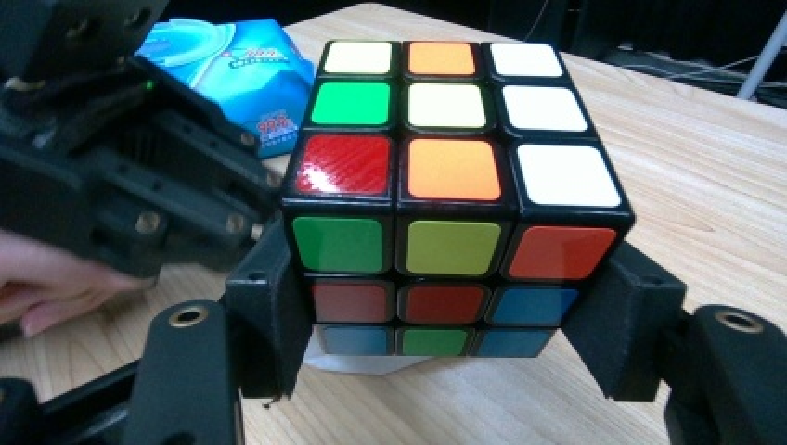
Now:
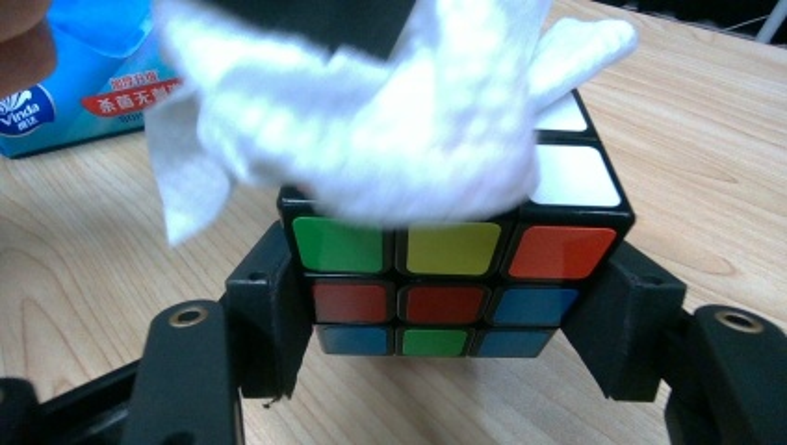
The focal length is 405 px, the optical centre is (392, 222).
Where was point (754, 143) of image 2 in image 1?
[729, 194]
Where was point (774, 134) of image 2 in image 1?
[748, 185]
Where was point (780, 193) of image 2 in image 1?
[752, 242]
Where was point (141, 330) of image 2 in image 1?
hidden
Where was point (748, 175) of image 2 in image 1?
[724, 224]
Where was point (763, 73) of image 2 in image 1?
[738, 126]
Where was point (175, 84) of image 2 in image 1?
hidden
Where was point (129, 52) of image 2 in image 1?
hidden
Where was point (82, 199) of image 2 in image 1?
hidden
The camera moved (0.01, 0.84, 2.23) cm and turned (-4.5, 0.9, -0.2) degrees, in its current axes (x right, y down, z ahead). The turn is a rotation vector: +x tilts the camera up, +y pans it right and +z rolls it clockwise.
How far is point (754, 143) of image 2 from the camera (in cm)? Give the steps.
Same point in image 1: (729, 194)
Lens distortion: small
Without the rotation = (729, 194) rotated by (4.5, -0.9, 0.2) degrees = (721, 164)
Parallax in x = 721 − 754 = -33 px
Pixels from centre = 721 − 392 = 329 px
Depth = (focal length × move right − pixels from centre × move ahead) ÷ parallax = (405 × 0.01 − 329 × 2.23) ÷ (-33) = (4.05 − 733.67) ÷ (-33) = -729.62 ÷ (-33) = 22.1 cm
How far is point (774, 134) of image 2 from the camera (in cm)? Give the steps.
Same point in image 1: (748, 185)
Lens distortion: small
Without the rotation = (748, 185) rotated by (4.5, -0.9, 0.2) degrees = (741, 155)
Parallax in x = 741 − 774 = -33 px
Pixels from centre = 741 − 392 = 349 px
Depth = (focal length × move right − pixels from centre × move ahead) ÷ parallax = (405 × 0.01 − 349 × 2.23) ÷ (-33) = (4.05 − 778.27) ÷ (-33) = -774.22 ÷ (-33) = 23.5 cm
